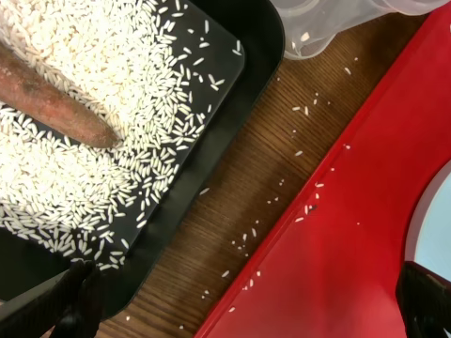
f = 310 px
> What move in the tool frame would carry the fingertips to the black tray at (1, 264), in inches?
Left 5.0 inches, then down 1.5 inches, then forward 1.8 inches.
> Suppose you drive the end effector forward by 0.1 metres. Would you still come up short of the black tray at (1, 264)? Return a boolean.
False
